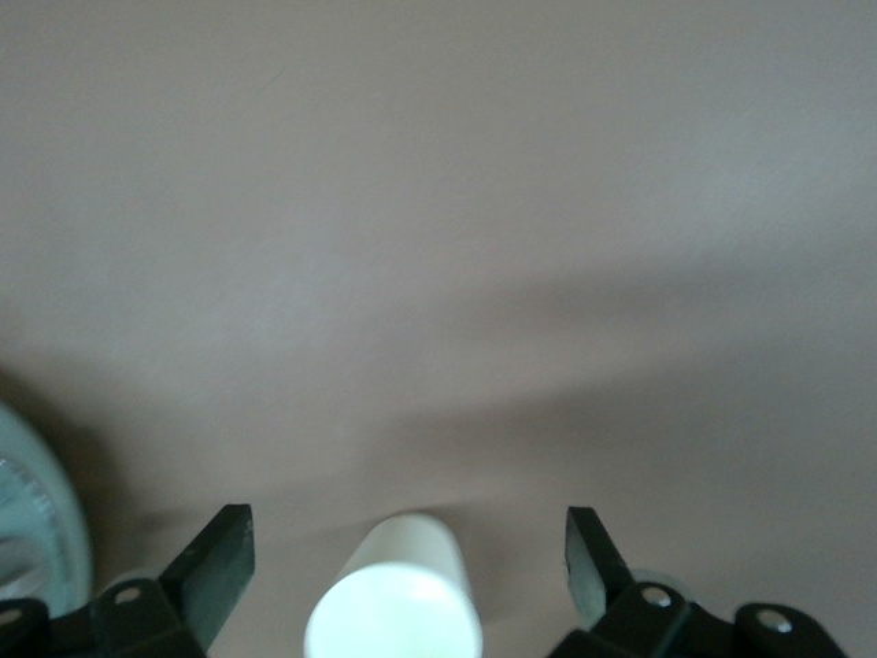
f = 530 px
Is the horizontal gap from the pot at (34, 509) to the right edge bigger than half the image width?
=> yes
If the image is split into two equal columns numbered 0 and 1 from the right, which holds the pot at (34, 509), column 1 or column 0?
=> column 1
